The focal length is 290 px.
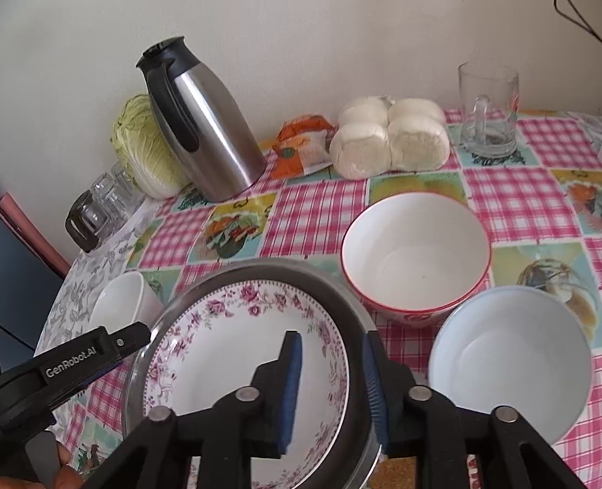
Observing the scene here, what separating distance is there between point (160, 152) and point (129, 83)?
262 mm

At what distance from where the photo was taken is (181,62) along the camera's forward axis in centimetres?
32.5

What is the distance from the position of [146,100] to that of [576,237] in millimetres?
640

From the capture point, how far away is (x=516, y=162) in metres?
0.29

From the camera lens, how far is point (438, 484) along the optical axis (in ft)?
0.12

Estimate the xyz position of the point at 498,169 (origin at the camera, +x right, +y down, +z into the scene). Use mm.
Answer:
(245, -101, 297)

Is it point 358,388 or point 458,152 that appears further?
point 458,152

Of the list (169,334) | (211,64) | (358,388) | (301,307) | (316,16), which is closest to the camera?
(358,388)

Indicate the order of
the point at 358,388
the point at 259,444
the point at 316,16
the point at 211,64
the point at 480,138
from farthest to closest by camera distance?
1. the point at 211,64
2. the point at 316,16
3. the point at 480,138
4. the point at 358,388
5. the point at 259,444

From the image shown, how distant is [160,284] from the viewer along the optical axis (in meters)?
0.39

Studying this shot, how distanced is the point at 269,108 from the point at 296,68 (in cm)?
10.2

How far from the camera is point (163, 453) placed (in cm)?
4.9

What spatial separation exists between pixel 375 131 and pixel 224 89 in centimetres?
24.2

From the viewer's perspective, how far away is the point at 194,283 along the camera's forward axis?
0.27 m

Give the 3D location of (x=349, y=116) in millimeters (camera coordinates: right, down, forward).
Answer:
(59, -169, 350)

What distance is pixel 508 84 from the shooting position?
0.23 m

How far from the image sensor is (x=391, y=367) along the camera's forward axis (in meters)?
0.08

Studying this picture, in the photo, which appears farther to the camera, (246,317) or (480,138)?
(480,138)

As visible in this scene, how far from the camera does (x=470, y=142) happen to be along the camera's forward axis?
0.33 meters

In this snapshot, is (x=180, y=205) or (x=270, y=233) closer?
(x=270, y=233)

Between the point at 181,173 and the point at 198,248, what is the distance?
19.4 cm

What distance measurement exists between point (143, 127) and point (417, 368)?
515mm

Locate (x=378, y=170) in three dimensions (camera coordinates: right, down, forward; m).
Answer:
(0.096, -0.094, 0.349)
